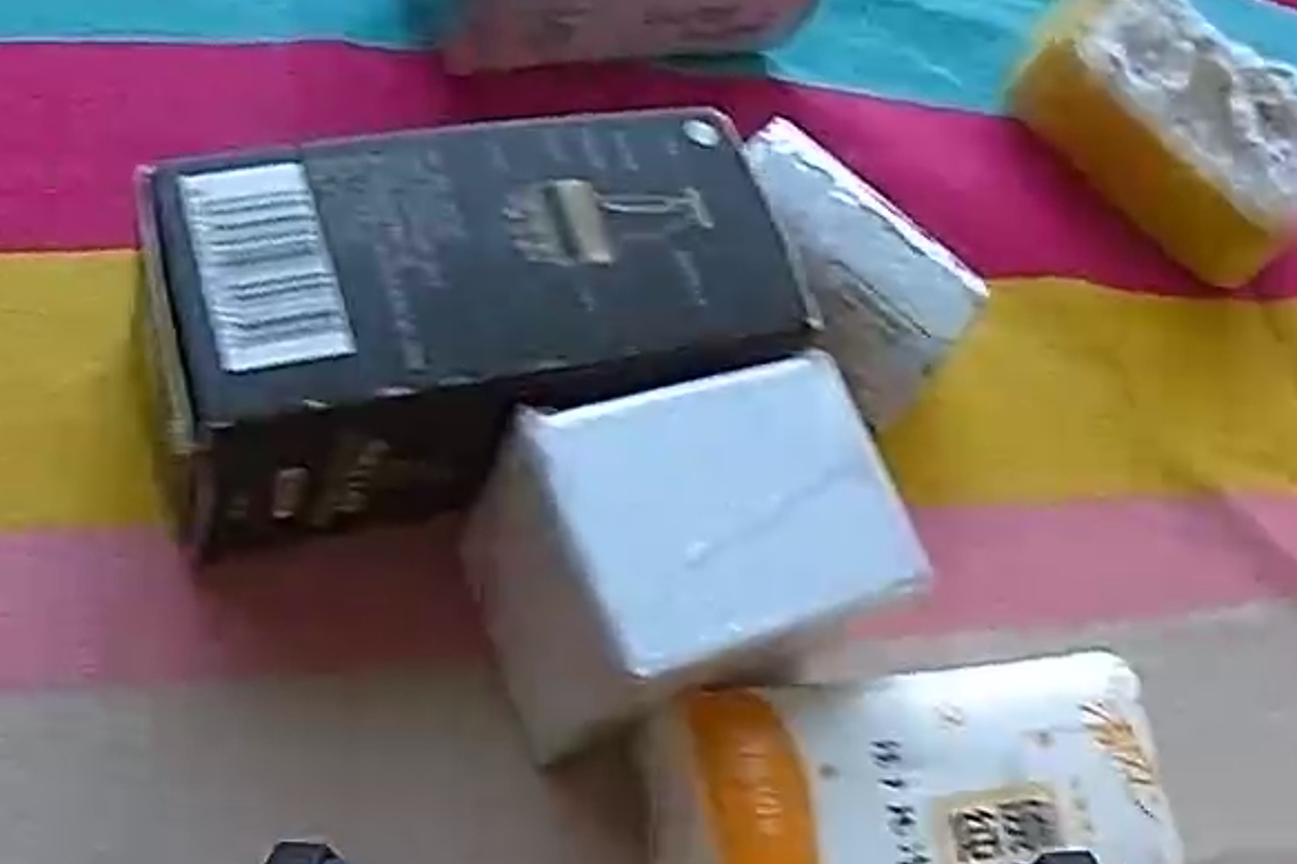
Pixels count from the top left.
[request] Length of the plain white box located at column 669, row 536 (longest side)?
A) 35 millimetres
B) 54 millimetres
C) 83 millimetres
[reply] B
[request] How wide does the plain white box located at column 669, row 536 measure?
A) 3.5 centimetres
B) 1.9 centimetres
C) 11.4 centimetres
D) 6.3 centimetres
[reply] A
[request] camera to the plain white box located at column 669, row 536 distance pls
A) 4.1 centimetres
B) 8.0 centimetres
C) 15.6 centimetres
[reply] C
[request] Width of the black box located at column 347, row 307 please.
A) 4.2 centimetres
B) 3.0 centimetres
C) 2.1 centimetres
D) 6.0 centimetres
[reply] A
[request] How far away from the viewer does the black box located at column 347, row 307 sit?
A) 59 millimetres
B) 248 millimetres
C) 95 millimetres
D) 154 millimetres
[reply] D
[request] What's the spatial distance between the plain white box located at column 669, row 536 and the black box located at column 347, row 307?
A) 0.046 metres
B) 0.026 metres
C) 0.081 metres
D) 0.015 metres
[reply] A
